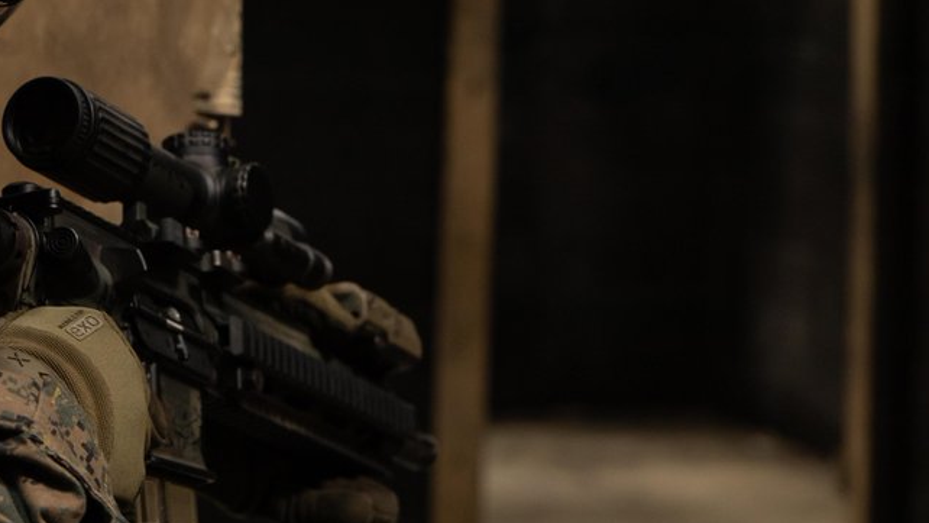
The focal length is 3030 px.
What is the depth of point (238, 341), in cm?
183.4
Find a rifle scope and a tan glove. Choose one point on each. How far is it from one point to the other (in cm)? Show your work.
Rifle scope: at (133, 164), depth ≈ 173.0 cm
Tan glove: at (83, 375), depth ≈ 161.4 cm
Difference in the image plane ≈ 11.5 cm
Depth difference = 173.0 − 161.4 = 11.6 cm
Total distance = √(difference in the image plane² + depth difference²) = √(11.5² + 11.6²) = 16.3 cm
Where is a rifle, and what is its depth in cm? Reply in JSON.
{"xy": [49, 245], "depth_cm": 169.4}
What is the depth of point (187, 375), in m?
1.78
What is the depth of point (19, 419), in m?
1.53
